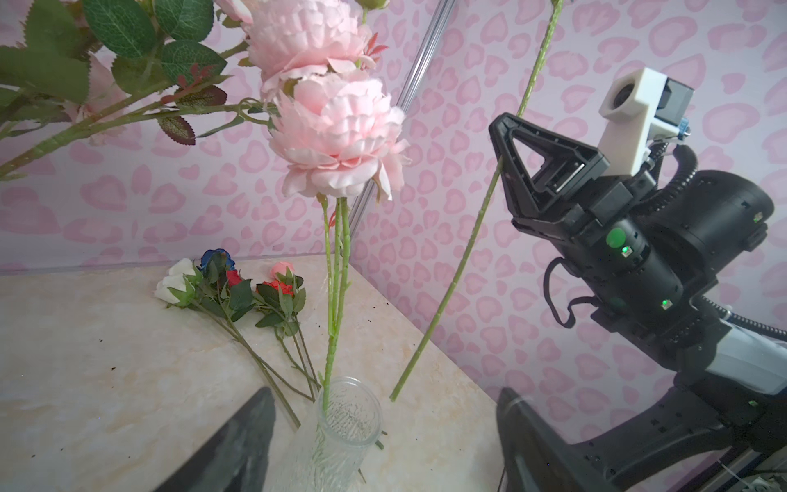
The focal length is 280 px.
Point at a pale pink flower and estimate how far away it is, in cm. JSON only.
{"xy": [337, 130], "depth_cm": 12.8}
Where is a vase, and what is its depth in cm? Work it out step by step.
Pixel: (318, 465)
Edge pixels: (299, 428), (359, 467)
Apparent span = √((359 - 299)² + (467 - 428)²) = 72 px
Actual span ≈ 6.4 cm
Distance from the camera = focal length × actual span / apparent span = 280 × 6.4 / 72 = 24.9 cm
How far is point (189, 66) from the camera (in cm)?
19.8
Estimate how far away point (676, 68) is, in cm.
56.5
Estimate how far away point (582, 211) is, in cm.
19.6
